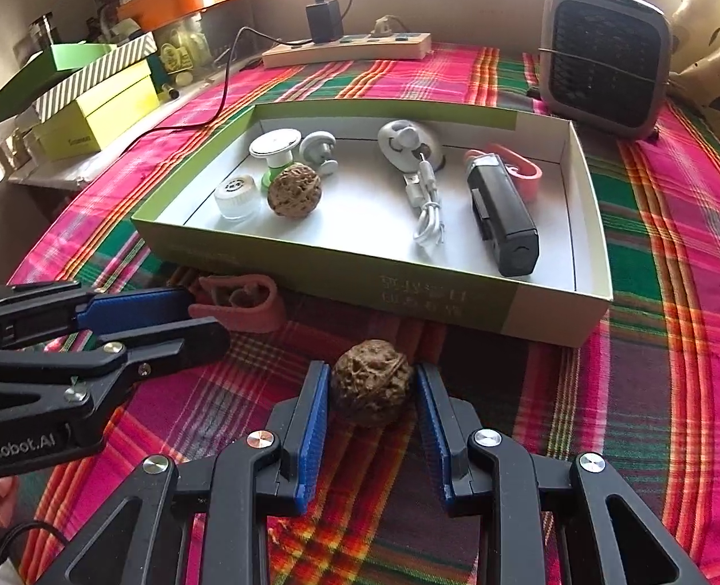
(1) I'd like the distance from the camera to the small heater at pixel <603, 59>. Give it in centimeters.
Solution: It's 18.5 cm away.
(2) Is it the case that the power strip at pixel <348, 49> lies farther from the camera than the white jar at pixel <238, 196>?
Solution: Yep.
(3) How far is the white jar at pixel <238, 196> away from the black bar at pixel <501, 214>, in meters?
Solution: Estimated: 0.145 m.
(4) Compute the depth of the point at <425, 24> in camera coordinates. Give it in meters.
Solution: About 0.463 m from the camera.
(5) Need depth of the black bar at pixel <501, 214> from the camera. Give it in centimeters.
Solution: Maybe 14.4 cm.
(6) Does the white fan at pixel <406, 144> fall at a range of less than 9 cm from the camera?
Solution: Nope.
